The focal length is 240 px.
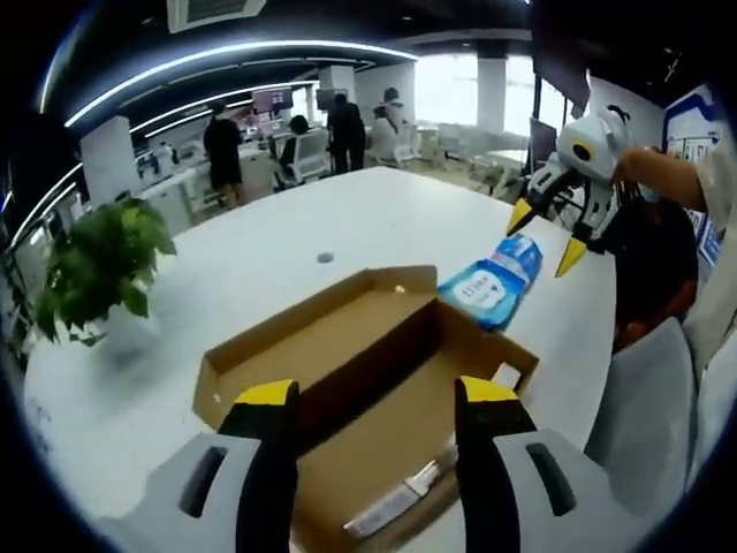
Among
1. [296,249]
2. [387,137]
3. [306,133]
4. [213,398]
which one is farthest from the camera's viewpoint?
[387,137]

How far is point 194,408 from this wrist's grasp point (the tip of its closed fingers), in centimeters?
17.2

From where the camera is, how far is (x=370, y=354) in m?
0.248

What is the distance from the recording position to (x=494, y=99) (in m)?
3.402

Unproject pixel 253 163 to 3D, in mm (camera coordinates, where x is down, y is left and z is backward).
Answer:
(-1332, 1479, -2420)

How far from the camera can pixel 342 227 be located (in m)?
0.648

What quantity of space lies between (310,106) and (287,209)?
18.918 ft

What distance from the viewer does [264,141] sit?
9.142ft

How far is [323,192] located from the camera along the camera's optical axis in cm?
89.6

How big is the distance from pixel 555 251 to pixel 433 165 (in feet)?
14.269

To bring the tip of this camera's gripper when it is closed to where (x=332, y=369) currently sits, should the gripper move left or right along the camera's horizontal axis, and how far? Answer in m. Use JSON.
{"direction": "left", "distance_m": 0.041}

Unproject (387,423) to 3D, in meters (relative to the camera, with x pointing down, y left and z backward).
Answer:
(0.176, -0.012, -0.249)

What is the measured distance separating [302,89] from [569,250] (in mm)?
6849

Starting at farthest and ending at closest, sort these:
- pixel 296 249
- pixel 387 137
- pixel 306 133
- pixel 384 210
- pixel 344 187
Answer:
1. pixel 387 137
2. pixel 306 133
3. pixel 344 187
4. pixel 384 210
5. pixel 296 249

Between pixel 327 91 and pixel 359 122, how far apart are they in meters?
0.935

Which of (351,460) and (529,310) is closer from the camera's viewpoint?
(351,460)

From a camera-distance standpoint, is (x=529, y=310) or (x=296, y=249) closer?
(x=529, y=310)

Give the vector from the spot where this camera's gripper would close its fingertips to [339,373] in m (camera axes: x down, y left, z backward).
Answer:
(0.048, 0.036, -0.102)

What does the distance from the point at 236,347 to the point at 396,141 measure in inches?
124.54

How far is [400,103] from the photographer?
112.12 inches

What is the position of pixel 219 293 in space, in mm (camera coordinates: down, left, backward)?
(40, 339, -441)

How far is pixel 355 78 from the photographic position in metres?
5.075

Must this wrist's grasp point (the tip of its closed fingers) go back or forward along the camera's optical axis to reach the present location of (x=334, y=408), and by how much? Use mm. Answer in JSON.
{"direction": "forward", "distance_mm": 118}

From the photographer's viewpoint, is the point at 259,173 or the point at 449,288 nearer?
the point at 449,288

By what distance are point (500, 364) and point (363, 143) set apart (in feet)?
10.169

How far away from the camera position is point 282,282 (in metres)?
0.466

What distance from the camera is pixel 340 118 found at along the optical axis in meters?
2.551
